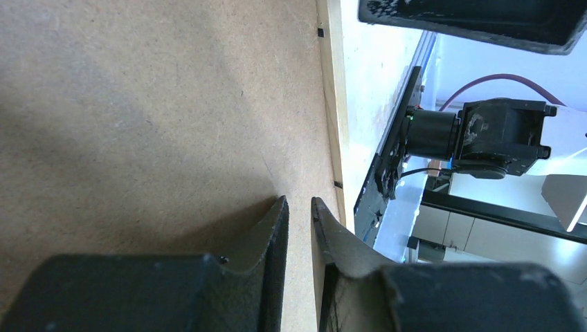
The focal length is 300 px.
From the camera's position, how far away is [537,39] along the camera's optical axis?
112 mm

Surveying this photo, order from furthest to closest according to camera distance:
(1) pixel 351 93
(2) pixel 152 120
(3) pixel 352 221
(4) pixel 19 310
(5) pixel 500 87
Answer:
(5) pixel 500 87 → (3) pixel 352 221 → (1) pixel 351 93 → (2) pixel 152 120 → (4) pixel 19 310

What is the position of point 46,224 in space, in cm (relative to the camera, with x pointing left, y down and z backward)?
(5.5, 1.3, -6.4)

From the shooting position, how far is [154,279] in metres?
0.032

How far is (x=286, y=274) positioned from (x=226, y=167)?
0.090 metres

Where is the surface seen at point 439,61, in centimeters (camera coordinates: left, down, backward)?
(-30.2, -22.3, -63.5)

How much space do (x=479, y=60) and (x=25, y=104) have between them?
719 mm

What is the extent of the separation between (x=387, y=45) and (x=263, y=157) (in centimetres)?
22.2

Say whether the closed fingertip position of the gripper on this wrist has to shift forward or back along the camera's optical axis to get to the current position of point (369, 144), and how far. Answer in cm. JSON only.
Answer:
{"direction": "forward", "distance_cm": 16.1}

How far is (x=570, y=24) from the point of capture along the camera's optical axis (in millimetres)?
105

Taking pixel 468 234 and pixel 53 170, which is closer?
pixel 53 170

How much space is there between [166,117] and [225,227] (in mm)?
51

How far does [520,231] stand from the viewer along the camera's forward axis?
151.83 inches

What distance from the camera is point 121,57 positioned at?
7.1 cm

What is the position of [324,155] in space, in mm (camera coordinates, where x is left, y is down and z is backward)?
(-17, -7, -190)

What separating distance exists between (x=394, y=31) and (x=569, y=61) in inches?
17.93

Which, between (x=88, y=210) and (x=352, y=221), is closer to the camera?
(x=88, y=210)

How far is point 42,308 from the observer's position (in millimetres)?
30

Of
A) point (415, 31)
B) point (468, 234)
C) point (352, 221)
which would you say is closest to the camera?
point (352, 221)

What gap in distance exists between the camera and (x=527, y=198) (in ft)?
12.372

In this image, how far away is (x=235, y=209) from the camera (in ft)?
0.399

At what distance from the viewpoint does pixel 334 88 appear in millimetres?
168

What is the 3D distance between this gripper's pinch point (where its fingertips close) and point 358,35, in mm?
142

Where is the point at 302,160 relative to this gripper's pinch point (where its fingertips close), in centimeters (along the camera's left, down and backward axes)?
(-0.2, -2.2, -1.6)

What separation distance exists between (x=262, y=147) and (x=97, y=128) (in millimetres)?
68

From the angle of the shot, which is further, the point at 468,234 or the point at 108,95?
the point at 468,234

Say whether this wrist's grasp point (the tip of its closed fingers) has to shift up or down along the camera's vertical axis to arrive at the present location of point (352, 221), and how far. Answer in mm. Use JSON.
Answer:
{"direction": "down", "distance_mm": 33}
